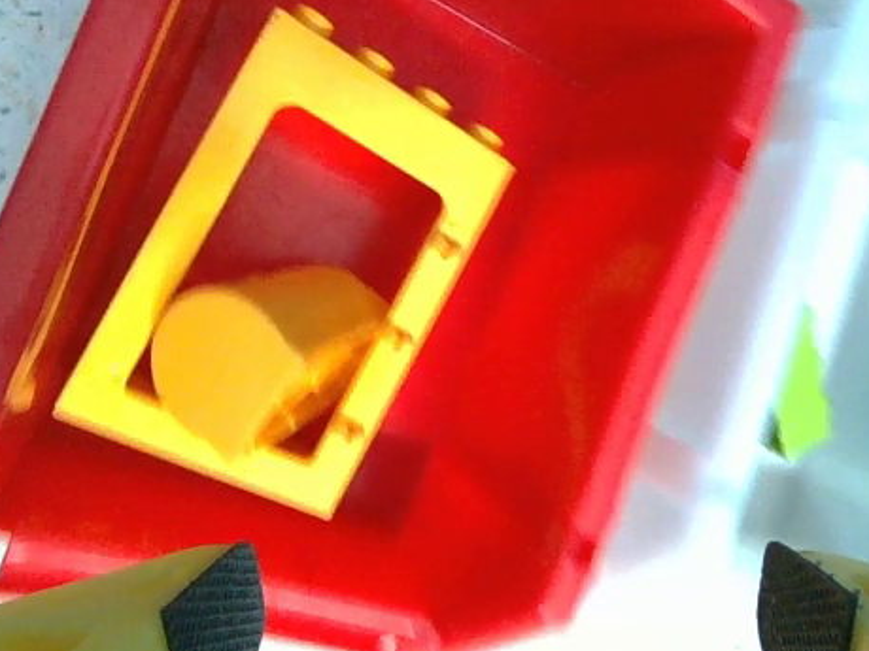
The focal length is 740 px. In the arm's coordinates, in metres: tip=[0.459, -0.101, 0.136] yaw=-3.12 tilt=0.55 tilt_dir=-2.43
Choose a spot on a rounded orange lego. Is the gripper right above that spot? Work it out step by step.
Rounded orange lego: pixel (255, 361)
Going straight down, the gripper lands at: (352, 417)
Offset right in the picture ≈ -0.023 m
Offset up in the picture ≈ 0.017 m
Picture right, in the arm's axes = (cos(yaw), sin(yaw)) = (cos(-3.12), sin(-3.12)) = (-1.000, -0.022)
Picture up, in the arm's axes = (-sin(yaw), cos(yaw)) = (0.022, -1.000)
Move = offset right × picture right + offset up × picture up = -0.023 × (-1.000, -0.022) + 0.017 × (0.022, -1.000) = (0.023, -0.016) m
Target = tip + move = (0.459, -0.101) + (0.023, -0.016) = (0.482, -0.117) m
Distance to move = √(0.023² + (-0.016)²) = 0.028 m
Lined up (within 0.02 m)? 0.028 ≥ 0.02, so no
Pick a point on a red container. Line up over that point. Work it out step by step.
Red container: pixel (633, 150)
Going straight down, the gripper lands at: (352, 417)
Offset right in the picture ≈ 0.066 m
Offset up in the picture ≈ 0.063 m
Picture right, in the arm's axes = (cos(yaw), sin(yaw)) = (cos(-3.12), sin(-3.12)) = (-1.000, -0.022)
Picture up, in the arm's axes = (-sin(yaw), cos(yaw)) = (0.022, -1.000)
Move = offset right × picture right + offset up × picture up = 0.066 × (-1.000, -0.022) + 0.063 × (0.022, -1.000) = (-0.065, -0.064) m
Target = tip + move = (0.459, -0.101) + (-0.065, -0.064) = (0.394, -0.165) m
Distance to move = √((-0.065)² + (-0.064)²) = 0.091 m
Lined up before moving (within 0.02 m)? 0.091 ≥ 0.02, so no
